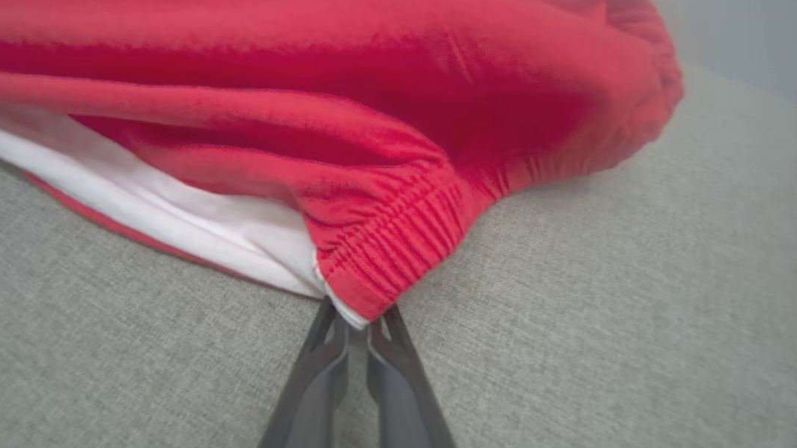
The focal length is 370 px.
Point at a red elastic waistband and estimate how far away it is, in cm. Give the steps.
Position in the image: (390, 248)
Endpoints: (337, 293), (464, 184)
Apparent span = sqrt((464 - 337)^2 + (293 - 184)^2) = 167 px
Actual span ≈ 4.4 cm
Depth = focal length * actual span / apparent span = 370 * 4.4 / 167 = 9.7 cm
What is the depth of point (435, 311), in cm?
10.5
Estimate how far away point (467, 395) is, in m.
0.094
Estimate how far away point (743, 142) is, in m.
0.172
